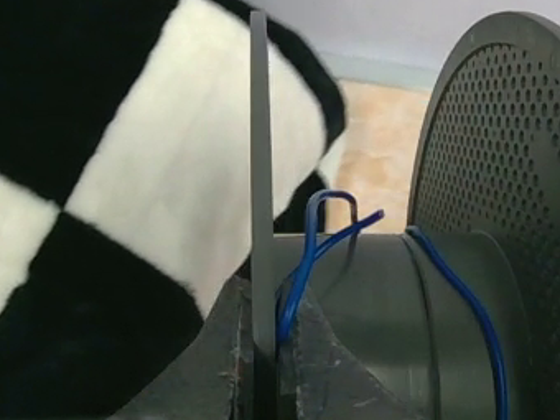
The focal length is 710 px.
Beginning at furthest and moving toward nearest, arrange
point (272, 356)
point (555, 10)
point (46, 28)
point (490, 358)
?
point (555, 10) > point (46, 28) > point (490, 358) > point (272, 356)

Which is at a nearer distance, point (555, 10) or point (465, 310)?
point (465, 310)

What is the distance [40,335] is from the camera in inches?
11.51

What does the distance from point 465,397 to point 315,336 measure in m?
0.06

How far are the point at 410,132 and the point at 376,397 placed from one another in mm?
513

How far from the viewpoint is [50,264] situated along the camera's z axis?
0.30 meters

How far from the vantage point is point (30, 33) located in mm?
334

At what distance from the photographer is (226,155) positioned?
371mm

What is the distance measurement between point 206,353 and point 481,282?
0.09 metres

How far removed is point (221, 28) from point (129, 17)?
5.2cm

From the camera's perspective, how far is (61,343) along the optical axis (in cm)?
29.7

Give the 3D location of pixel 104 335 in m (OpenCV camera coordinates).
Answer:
(-0.077, 0.055, 0.312)

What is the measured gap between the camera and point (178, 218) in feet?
1.13

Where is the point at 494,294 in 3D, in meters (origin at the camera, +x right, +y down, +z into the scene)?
(0.050, 0.019, 0.165)

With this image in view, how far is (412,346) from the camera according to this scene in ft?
0.54

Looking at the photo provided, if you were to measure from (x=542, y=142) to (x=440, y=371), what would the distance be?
55mm

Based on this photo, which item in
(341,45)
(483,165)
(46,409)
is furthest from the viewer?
(341,45)

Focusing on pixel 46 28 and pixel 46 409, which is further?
pixel 46 28

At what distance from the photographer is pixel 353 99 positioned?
1.931 ft

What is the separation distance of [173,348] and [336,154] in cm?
20.7

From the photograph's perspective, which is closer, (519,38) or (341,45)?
(519,38)

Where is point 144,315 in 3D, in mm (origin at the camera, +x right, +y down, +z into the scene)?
(-63, 49, 329)

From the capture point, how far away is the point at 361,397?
87 mm
